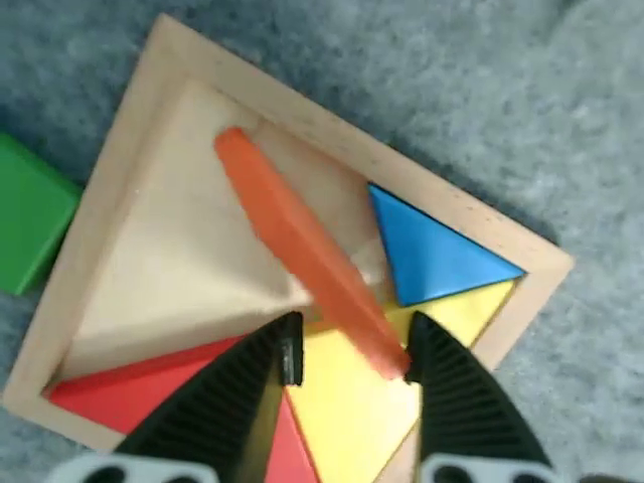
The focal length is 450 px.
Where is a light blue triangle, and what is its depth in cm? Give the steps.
Pixel: (434, 258)
Endpoints: (403, 305), (447, 228)
Apparent size = sqrt((447 - 403)^2 + (305 - 228)^2) = 89 px
Real size: about 2.4 cm
Depth = focal length * real size / apparent size = 450 * 2.4 / 89 = 12.1 cm
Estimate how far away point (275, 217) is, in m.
0.109
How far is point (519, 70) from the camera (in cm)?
11.5
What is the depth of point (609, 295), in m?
0.131
